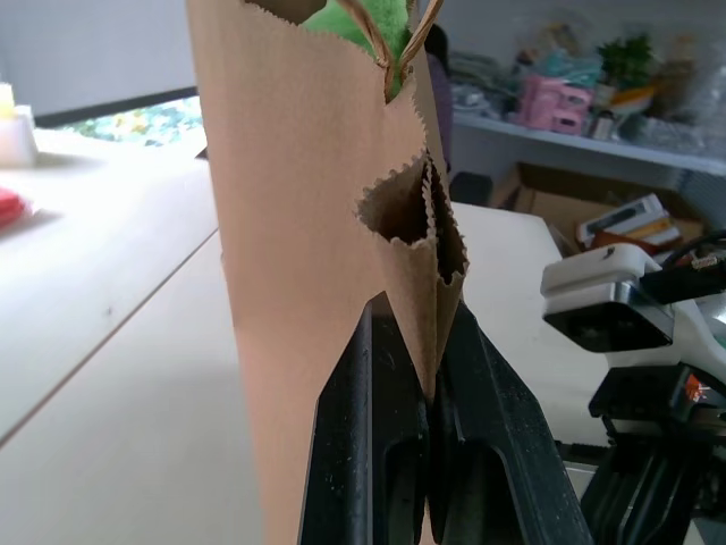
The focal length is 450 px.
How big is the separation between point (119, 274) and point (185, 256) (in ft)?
0.199

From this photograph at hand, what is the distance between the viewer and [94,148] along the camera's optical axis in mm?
643

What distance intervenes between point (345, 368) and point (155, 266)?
1.263ft

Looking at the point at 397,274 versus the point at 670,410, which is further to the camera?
the point at 670,410

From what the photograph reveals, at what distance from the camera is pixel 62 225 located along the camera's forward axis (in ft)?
1.449

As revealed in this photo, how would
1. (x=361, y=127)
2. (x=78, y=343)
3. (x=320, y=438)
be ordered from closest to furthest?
(x=320, y=438)
(x=361, y=127)
(x=78, y=343)

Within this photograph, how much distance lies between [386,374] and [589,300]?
138 millimetres

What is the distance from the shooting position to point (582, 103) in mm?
1323

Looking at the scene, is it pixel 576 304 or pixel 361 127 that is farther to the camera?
pixel 576 304

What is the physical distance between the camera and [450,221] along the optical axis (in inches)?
2.43

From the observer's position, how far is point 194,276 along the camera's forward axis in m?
0.400

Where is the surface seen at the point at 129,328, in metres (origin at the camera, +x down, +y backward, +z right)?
(0.041, -0.329, -0.172)

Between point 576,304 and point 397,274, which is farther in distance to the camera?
point 576,304

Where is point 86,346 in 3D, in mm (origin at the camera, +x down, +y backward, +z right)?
(51, -307, -190)

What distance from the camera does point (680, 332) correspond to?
0.176 metres

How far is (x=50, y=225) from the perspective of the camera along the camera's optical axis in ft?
1.437

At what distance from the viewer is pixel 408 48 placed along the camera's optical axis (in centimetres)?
7.3

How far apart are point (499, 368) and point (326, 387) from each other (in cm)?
2.6

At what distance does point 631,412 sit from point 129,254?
408 mm

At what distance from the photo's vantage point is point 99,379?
28.4 centimetres

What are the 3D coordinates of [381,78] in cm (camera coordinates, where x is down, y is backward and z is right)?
(-3.4, -7.9, 0.3)

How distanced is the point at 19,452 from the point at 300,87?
0.255 metres

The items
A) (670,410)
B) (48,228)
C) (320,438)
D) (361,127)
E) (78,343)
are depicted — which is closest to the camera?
(320,438)
